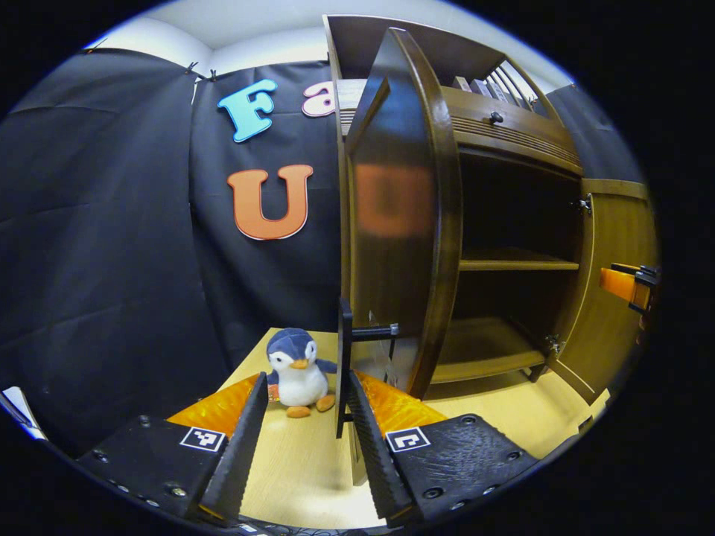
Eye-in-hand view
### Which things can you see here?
A wooden cabinet, a plush penguin, colourful letters, dark curtains and gripper fingers.

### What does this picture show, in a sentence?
It shows a gripper's view of an open wooden cabinet next to a plush penguin, with dark curtains and large letters behind.

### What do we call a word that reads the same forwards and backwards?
It is called a palindrome.

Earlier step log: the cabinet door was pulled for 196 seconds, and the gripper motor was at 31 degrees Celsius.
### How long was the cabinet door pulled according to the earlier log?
196 seconds

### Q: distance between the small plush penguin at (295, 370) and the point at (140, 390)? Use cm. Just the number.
56.9

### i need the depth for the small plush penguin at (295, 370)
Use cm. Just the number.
39.9

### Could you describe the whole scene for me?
A gripper with black and orange fingers reaches toward a brown wooden cabinet whose doors stand open, with empty shelves inside. A plush penguin sits on a light wood surface beside it. Behind them hang dark curtains decorated with colourful letters.

